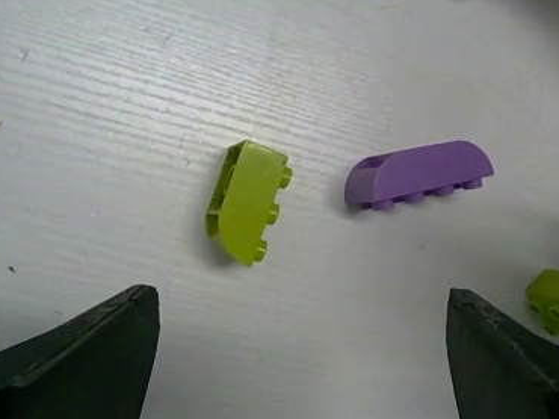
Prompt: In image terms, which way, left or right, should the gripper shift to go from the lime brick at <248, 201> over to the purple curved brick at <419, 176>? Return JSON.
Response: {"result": "right"}

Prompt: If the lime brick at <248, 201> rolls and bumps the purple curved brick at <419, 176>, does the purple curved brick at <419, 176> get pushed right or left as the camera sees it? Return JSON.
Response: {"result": "right"}

